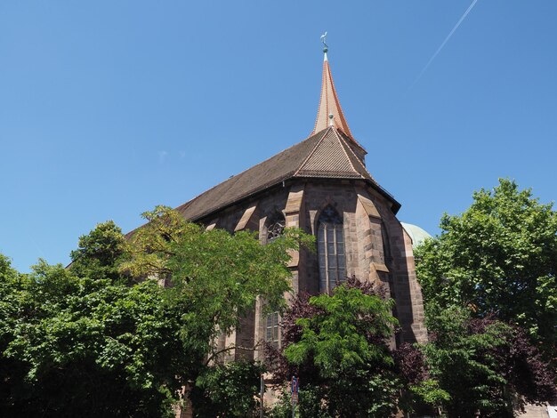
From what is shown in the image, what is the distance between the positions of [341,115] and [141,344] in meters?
30.3

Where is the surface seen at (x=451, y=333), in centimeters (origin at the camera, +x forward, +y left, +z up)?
(1463, -594, -426)

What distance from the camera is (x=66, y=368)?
40.9 ft

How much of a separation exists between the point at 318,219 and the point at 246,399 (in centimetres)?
899

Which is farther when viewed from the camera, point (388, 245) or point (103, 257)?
point (103, 257)

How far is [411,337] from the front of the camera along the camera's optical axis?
17.0 m

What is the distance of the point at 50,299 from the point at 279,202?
1004 cm

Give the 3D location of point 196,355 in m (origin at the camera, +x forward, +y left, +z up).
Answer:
(12.07, 2.33, -4.14)

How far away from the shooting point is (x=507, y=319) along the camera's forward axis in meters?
20.2

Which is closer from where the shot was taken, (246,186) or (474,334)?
(474,334)

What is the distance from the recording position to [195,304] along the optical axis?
1151 cm

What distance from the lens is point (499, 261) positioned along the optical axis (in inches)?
830

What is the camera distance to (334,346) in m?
10.9

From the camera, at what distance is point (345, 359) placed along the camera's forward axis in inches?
421

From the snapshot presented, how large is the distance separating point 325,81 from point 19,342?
3425cm

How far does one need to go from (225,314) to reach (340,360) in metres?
3.26

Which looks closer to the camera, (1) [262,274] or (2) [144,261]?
(1) [262,274]

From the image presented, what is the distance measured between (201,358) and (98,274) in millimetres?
10450

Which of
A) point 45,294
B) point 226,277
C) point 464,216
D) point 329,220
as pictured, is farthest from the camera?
point 464,216

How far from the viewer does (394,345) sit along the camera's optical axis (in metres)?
15.0

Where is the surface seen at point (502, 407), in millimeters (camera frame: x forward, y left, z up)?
(14219, -7461, -6630)

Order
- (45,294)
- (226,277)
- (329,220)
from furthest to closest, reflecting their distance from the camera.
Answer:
1. (329,220)
2. (45,294)
3. (226,277)

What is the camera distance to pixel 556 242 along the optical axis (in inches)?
801
